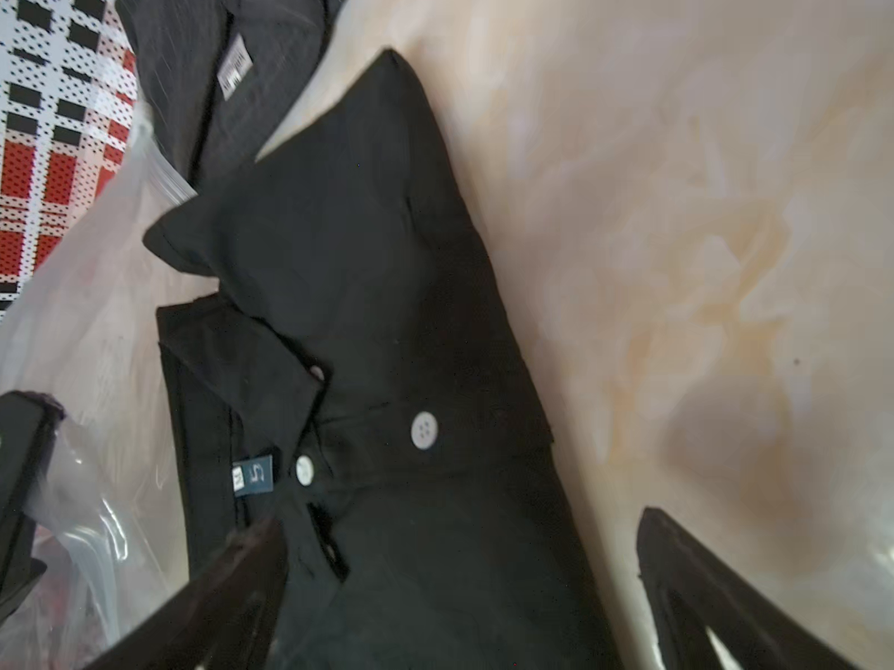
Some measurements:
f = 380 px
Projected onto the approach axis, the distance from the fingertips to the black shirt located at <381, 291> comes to 7.5 cm.
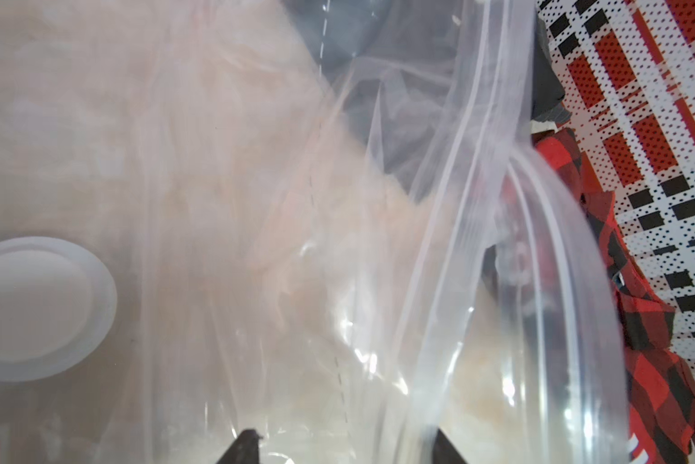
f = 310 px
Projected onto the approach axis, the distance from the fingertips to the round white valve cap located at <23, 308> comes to 4.7 cm.
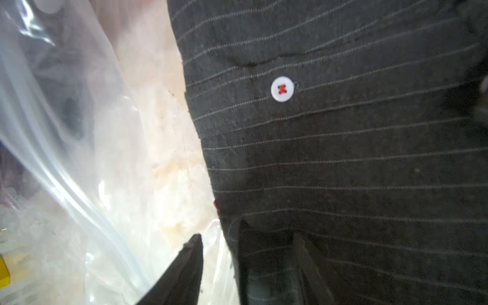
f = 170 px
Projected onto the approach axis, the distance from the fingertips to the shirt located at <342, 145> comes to 2.4 cm.
